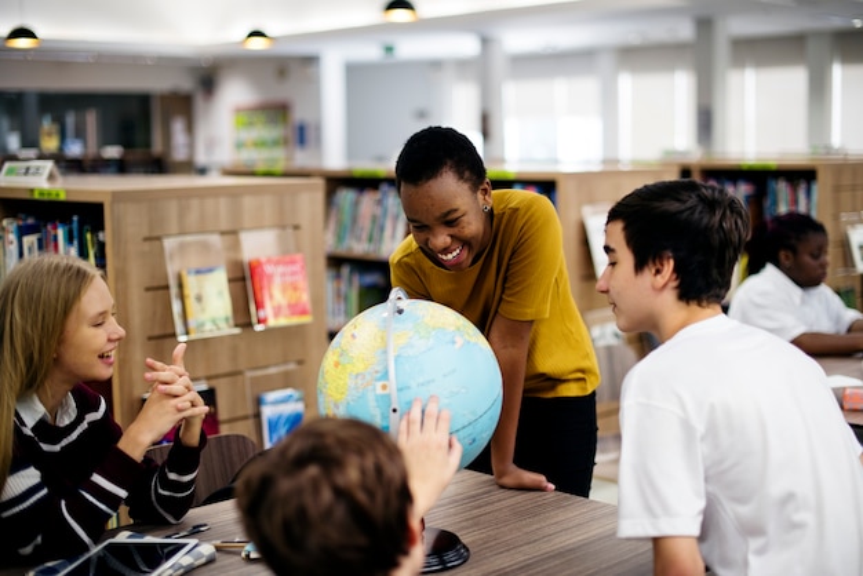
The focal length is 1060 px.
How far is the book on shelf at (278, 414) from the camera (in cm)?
444.1
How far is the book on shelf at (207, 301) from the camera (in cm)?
416.8
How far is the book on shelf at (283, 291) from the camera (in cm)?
439.8
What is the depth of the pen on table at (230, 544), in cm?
223.0
